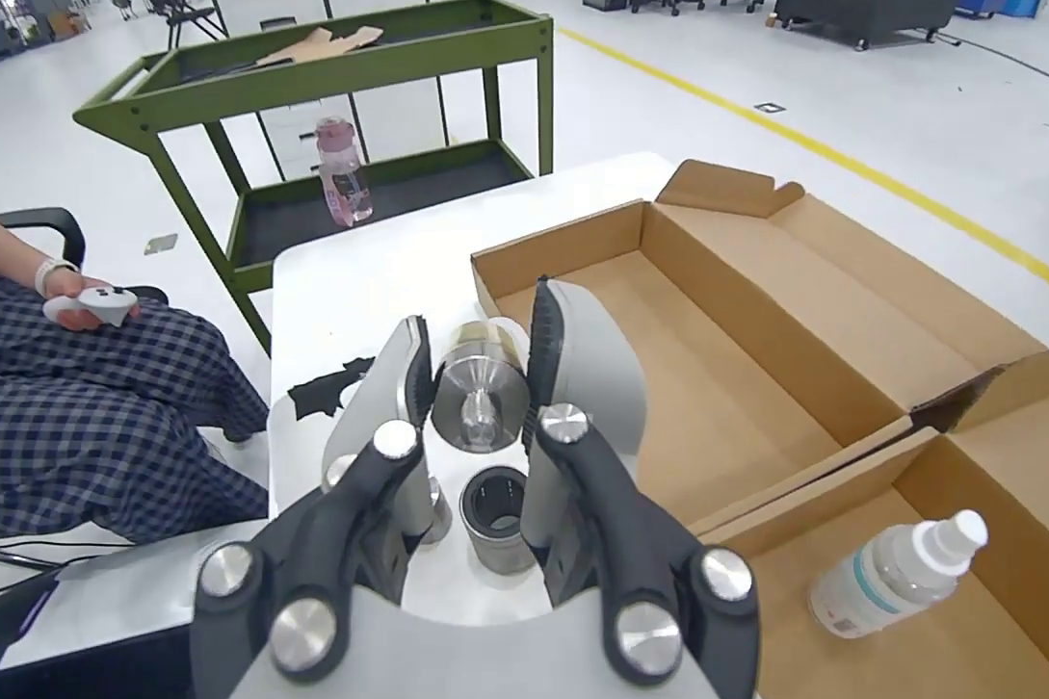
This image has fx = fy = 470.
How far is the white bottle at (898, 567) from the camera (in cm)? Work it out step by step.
Actual span ≈ 4.0 cm
Opposite edges: (881, 533), (920, 612)
Apparent span = √((920 − 881)² + (612 − 533)²) = 88 px
Depth = focal length × actual span ÷ apparent span = 470 × 4.0 ÷ 88 = 21.4 cm
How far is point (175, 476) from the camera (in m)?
0.603
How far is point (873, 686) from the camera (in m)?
0.243
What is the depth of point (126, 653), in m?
0.519
